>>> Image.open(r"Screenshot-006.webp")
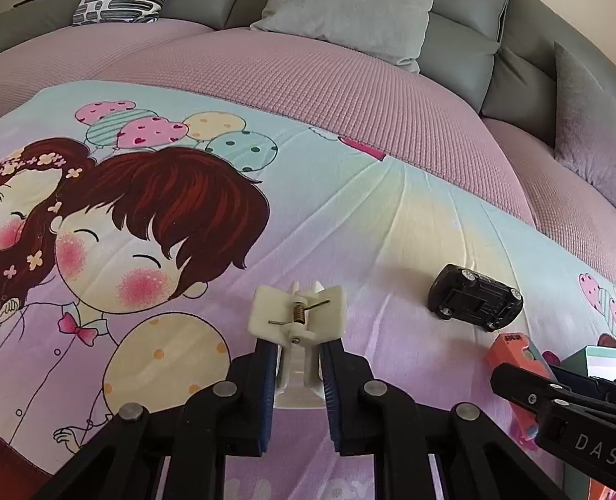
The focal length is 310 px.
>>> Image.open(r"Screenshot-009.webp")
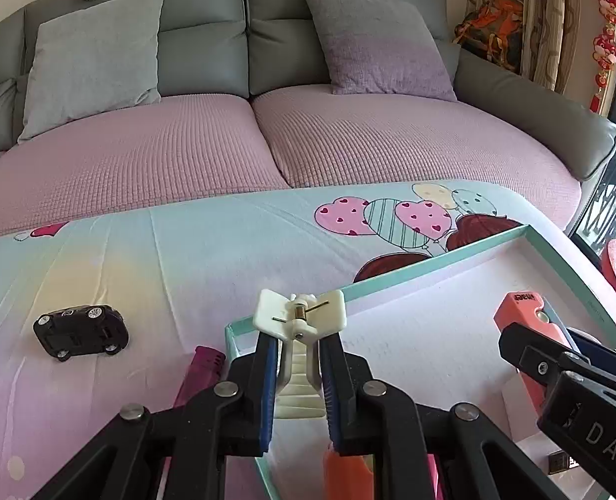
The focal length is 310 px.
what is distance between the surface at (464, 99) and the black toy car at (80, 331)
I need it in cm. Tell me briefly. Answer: Around 114.1cm.
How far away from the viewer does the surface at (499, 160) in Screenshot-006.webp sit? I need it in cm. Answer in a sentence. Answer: That's 40.9cm.
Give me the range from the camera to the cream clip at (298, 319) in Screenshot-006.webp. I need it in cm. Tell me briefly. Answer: Around 11.0cm.
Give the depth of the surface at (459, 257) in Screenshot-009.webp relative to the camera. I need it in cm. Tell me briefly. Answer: Depth: 21.8cm.
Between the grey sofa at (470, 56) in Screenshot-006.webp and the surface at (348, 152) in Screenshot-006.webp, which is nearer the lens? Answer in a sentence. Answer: It looks like the surface at (348, 152) in Screenshot-006.webp is nearer.
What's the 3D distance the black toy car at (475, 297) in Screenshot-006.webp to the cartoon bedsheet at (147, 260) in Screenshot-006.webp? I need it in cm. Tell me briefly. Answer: Looks like 19.7cm.
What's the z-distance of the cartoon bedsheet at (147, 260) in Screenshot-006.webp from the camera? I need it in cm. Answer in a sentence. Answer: I'd say 15.5cm.
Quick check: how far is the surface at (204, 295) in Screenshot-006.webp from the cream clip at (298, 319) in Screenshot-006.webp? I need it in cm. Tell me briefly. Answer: Around 6.6cm, point to point.
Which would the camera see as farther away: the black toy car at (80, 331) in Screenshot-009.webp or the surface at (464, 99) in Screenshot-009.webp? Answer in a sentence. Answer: That would be the surface at (464, 99) in Screenshot-009.webp.
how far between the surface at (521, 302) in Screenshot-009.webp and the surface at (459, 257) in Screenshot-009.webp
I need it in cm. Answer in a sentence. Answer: I get 8.9cm.
